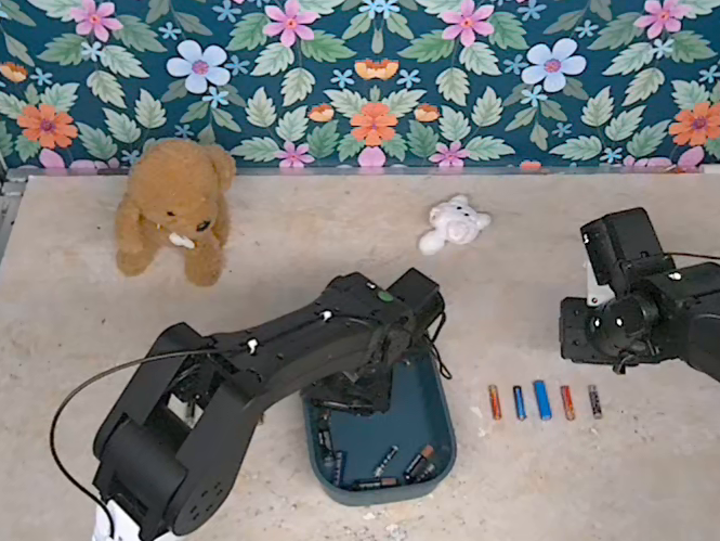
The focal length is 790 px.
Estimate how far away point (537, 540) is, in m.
0.876
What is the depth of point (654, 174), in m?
1.257
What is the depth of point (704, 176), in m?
1.236
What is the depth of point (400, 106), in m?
1.180
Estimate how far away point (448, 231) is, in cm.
111.7
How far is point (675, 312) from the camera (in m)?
0.632
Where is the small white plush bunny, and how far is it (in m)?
(453, 220), 1.127 m
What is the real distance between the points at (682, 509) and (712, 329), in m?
0.396
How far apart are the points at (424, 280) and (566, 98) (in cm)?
48.7
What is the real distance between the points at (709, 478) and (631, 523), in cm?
11.6
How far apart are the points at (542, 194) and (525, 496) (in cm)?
48.9
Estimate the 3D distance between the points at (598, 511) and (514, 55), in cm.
60.8
